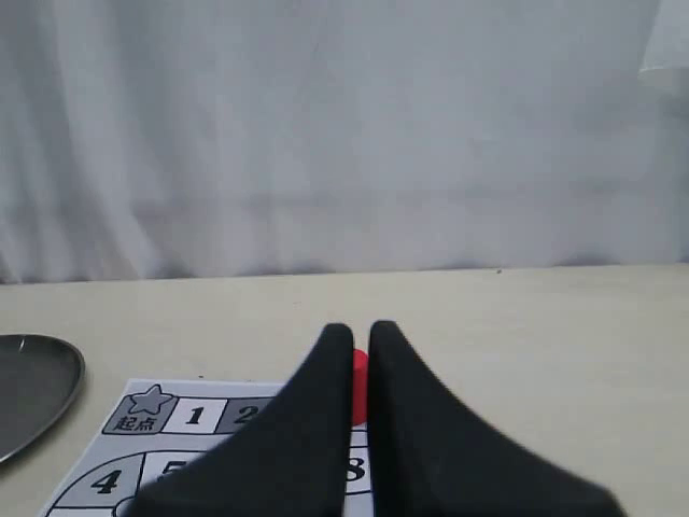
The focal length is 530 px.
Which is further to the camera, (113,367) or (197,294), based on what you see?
(197,294)

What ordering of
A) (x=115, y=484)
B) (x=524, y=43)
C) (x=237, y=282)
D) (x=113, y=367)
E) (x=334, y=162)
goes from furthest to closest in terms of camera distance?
(x=237, y=282), (x=334, y=162), (x=524, y=43), (x=113, y=367), (x=115, y=484)

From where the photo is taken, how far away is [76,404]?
503 mm

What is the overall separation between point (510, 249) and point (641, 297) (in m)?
0.163

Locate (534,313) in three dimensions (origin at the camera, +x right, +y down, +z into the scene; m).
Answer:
(0.217, 0.088, 0.605)

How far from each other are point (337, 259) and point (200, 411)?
31.3 centimetres

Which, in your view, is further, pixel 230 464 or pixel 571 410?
pixel 571 410

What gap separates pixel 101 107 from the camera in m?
0.667

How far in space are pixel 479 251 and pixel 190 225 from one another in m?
0.398

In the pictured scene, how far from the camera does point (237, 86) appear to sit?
2.126 feet

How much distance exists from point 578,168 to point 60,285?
0.724 metres

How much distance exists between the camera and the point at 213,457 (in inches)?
2.55

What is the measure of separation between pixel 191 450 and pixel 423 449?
1.372ft

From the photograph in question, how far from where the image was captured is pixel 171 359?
0.565 metres

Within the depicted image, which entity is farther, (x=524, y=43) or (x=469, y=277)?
(x=469, y=277)

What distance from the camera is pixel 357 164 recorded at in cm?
68.1

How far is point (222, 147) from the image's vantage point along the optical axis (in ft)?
2.234

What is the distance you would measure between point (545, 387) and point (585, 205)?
302 mm

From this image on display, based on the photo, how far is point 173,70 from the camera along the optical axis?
2.113 feet

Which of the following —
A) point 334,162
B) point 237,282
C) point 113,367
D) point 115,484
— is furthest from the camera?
point 237,282

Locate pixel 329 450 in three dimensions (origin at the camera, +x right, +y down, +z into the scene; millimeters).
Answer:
(-2, 27, 66)

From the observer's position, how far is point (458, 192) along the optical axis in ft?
2.261

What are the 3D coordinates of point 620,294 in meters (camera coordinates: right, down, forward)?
(0.330, 0.069, 0.636)
